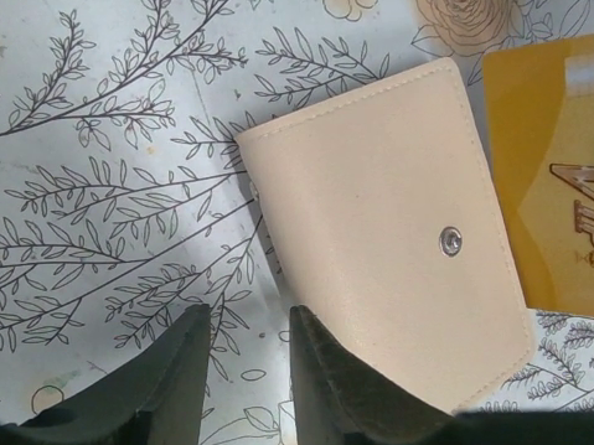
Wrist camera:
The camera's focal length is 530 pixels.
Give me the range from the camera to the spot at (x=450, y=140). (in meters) ~0.165 m
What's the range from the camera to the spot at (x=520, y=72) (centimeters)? ~15.7 cm
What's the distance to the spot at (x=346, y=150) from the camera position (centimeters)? ~14.8 cm
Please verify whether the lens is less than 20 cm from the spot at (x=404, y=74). yes
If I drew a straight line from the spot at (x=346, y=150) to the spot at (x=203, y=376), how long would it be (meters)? ~0.071 m
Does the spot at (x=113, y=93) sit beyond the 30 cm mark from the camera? no
